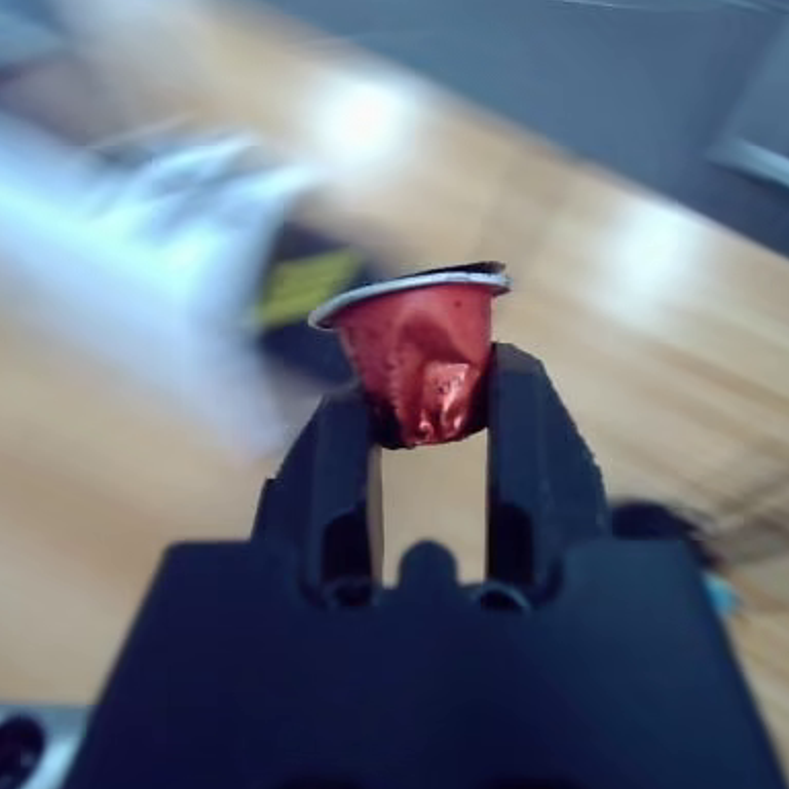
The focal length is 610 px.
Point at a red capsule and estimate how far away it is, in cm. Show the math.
Pixel: (418, 333)
Opposite edges: (404, 278), (444, 440)
Apparent size = √((444 - 404)² + (440 - 278)²) = 167 px
Physical size ≈ 2.8 cm
Distance from the camera = focal length × physical size / apparent size = 610 × 2.8 / 167 = 10.2 cm
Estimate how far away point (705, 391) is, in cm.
51.9
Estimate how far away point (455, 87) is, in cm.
167.1
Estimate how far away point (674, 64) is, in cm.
183.9
